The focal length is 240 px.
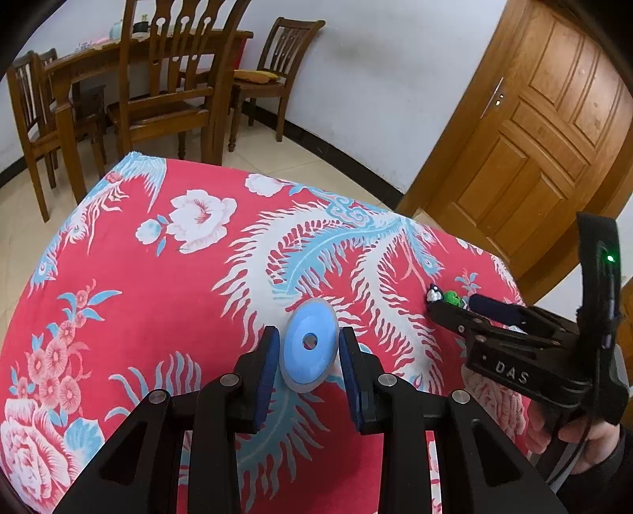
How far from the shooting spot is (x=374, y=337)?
6.42 inches

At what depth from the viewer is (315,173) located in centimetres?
137.0

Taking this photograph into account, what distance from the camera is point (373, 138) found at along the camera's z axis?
48.00 inches

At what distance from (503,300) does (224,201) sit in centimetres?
34.6

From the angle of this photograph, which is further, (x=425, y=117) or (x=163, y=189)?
(x=425, y=117)

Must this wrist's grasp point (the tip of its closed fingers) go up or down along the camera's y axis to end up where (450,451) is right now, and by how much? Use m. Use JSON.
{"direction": "down", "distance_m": 0.020}

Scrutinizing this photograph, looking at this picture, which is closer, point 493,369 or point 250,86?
point 493,369

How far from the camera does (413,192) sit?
1204mm

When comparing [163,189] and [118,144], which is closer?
[163,189]

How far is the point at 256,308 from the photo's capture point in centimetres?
15.1

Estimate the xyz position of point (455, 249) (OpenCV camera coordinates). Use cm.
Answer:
(18.3, -2.7, 27.2)

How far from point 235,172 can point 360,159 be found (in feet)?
4.286

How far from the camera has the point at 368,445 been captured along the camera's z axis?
11.5 cm

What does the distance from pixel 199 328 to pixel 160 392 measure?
68 mm

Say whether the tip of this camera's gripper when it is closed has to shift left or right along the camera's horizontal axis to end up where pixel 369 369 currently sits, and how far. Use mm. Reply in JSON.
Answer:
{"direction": "right", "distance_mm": 23}

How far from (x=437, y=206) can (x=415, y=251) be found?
138.4cm

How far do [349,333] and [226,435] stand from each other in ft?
0.248

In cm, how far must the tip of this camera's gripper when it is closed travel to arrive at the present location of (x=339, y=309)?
4.4

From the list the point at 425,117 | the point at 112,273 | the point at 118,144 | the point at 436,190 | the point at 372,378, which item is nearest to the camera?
the point at 372,378

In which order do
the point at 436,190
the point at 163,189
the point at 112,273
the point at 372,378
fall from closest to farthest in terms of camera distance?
1. the point at 372,378
2. the point at 112,273
3. the point at 163,189
4. the point at 436,190

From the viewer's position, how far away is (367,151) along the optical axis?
1288 mm

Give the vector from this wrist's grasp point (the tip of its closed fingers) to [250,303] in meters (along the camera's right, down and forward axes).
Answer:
(-0.039, -0.014, 0.021)

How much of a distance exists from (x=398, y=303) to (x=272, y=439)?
13.8 cm

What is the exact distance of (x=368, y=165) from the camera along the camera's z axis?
133.5cm

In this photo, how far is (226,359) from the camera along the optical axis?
12.6cm

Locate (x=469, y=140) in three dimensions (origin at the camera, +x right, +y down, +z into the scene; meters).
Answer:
(0.904, -0.746, 1.042)

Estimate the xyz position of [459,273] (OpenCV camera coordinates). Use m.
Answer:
(0.170, 0.003, 0.244)
